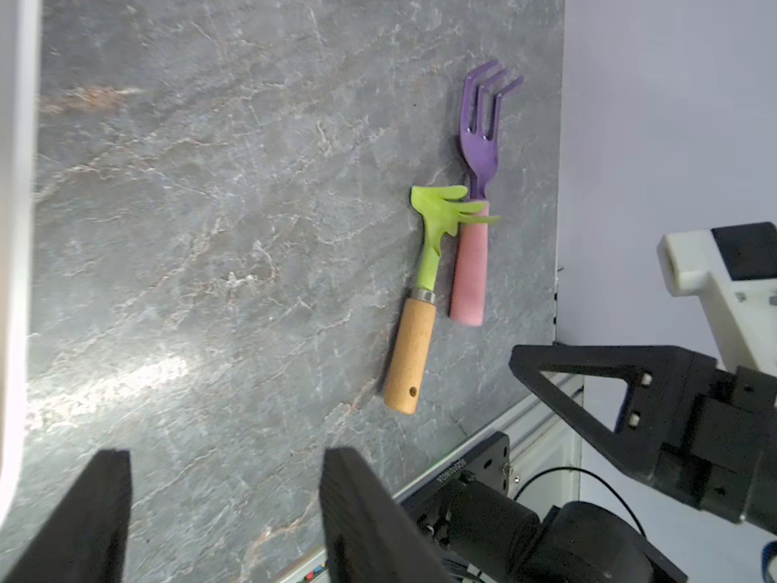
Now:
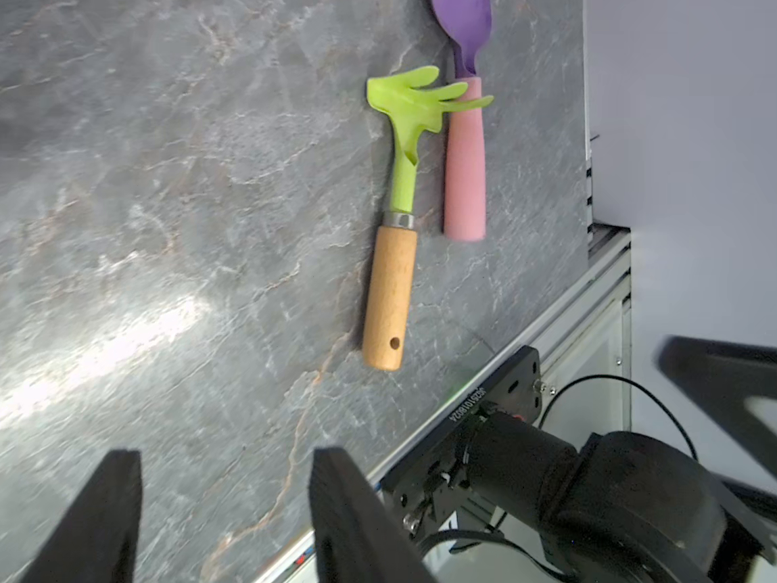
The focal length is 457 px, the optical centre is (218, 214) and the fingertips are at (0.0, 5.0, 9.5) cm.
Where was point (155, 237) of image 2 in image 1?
[265, 267]
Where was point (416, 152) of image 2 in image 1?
[438, 247]
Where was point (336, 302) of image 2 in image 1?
[370, 351]
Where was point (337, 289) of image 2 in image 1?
[372, 340]
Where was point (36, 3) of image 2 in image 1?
[229, 94]
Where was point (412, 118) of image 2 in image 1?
[438, 221]
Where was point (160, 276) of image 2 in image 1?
[263, 298]
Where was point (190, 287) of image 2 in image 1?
[279, 311]
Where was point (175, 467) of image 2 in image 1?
[244, 454]
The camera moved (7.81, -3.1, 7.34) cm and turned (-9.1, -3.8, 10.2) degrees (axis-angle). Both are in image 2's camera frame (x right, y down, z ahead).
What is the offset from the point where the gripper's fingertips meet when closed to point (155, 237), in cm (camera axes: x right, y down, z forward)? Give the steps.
Same point in image 1: (265, 267)
Lens distortion: small
Corrected for the turn = (265, 267) rotated by (9.1, 3.8, -10.2) degrees = (298, 183)
Shift in x = 298 - 155 = 143 px
Pixels from centre = 298 - 218 = 80 px
Depth = (focal length · move right - pixels from centre · move ahead) / shift = (457 · 7.81 - 80 · 7.34) / 143 = (3569.17 - 587.2) / 143 = 2981.97 / 143 = 20.9 cm
Right of the camera ≈ -2.9 cm
Down from the camera ≈ 0.9 cm
From the fingertips = (right, down, depth) - fingertips = (-2.9, 0.9, 20.9) - (0.0, 5.0, 9.5) = (-2.9, -4.1, 11.4) cm
Between the fingers? no
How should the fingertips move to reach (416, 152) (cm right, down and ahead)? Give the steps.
Same point in image 1: (438, 247)
Lens distortion: small
Corrected for the turn = (438, 247) rotated by (9.1, 3.8, -10.2) degrees = (474, 130)
Shift in x = 474 - 416 = 58 px
Pixels from centre = 474 - 218 = 256 px
Depth = (focal length · move right - pixels from centre · move ahead) / shift = (457 · 7.81 - 256 · 7.34) / 58 = (3569.17 - 1879.04) / 58 = 1690.13 / 58 = 29.1 cm
Right of the camera ≈ 12.6 cm
Down from the camera ≈ -3.7 cm
From the fingertips = (right, down, depth) - fingertips = (12.6, -3.7, 29.1) - (0.0, 5.0, 9.5) = (12.6, -8.7, 19.6) cm
Between the fingers? no
